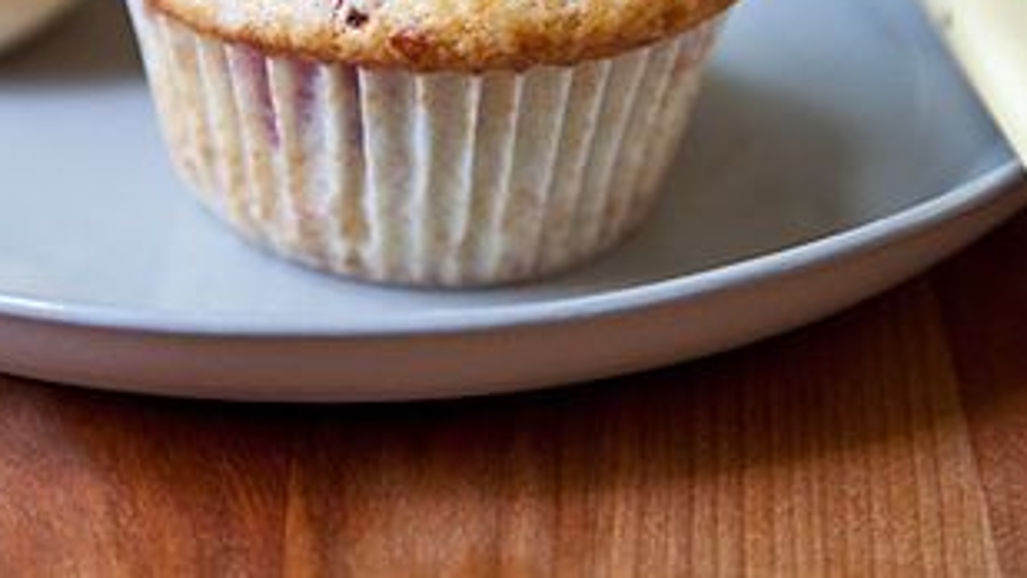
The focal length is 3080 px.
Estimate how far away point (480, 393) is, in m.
0.356
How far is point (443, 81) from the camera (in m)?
0.366
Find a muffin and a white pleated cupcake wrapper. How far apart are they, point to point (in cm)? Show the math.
Muffin: at (420, 8), depth: about 36.2 cm
White pleated cupcake wrapper: at (423, 154), depth: about 37.4 cm
Difference across the image: about 1.8 cm
Depth difference = 37.4 - 36.2 = 1.2 cm
Straight-line distance = sqrt(difference across the image^2 + depth difference^2) = sqrt(1.8^2 + 1.2^2) = 2.2 cm
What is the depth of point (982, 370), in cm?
37.2
